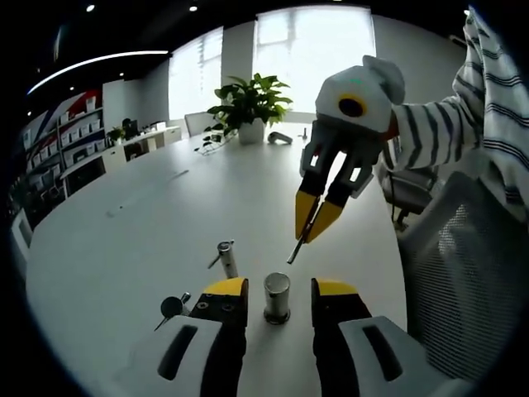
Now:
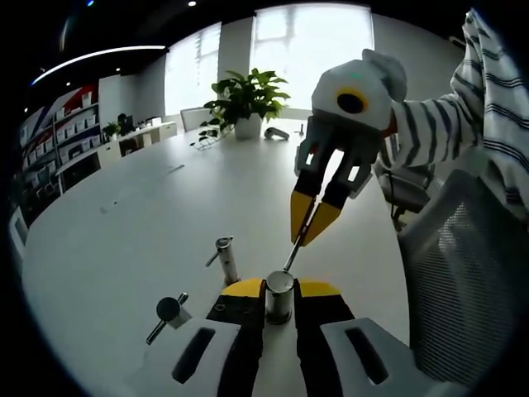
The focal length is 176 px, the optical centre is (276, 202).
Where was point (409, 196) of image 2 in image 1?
[411, 198]
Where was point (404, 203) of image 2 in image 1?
[406, 205]
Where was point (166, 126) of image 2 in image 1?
[171, 131]
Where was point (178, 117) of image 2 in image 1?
[182, 122]
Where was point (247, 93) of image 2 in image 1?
[250, 98]
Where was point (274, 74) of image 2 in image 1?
[276, 79]
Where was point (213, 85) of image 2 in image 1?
[216, 91]
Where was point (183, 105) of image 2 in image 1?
[187, 110]
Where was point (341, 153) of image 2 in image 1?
[344, 155]
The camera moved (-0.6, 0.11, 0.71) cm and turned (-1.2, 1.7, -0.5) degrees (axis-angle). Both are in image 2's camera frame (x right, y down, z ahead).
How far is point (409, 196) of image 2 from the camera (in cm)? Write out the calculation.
In image 1: (411, 198)
Lens distortion: too large to triangulate
Estimated depth: about 101.3 cm
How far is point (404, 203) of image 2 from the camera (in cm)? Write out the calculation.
In image 1: (406, 205)
Lens distortion: too large to triangulate
Estimated depth: about 98.0 cm
